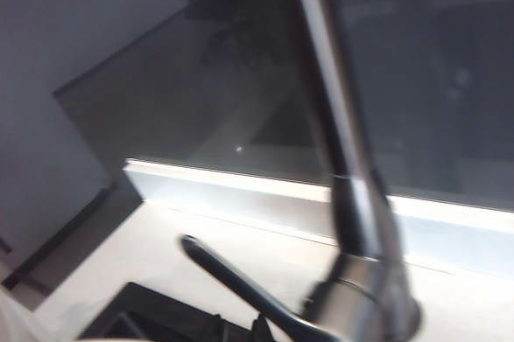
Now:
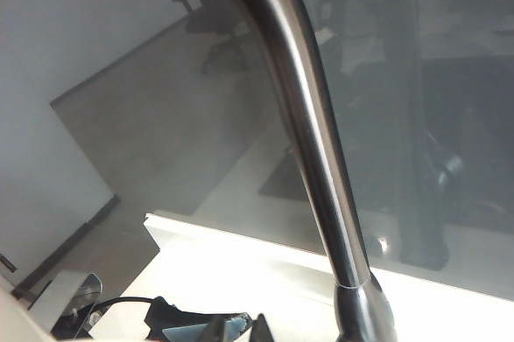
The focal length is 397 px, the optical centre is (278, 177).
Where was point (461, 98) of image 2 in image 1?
out of view
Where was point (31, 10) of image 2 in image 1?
out of view
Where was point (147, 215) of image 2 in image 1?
[128, 160]
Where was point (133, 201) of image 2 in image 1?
[114, 144]
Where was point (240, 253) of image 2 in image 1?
[229, 192]
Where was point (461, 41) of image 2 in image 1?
out of view
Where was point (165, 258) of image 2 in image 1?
[150, 209]
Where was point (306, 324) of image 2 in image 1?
[301, 266]
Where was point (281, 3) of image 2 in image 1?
out of view
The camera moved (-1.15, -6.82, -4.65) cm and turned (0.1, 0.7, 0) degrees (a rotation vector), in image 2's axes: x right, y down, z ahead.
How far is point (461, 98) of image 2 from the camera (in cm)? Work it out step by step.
Match in image 1: out of view, so can't triangulate
Estimated depth ≈ 21.8 cm
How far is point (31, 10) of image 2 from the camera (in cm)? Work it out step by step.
Match in image 1: out of view, so can't triangulate
Estimated depth ≈ 34.6 cm
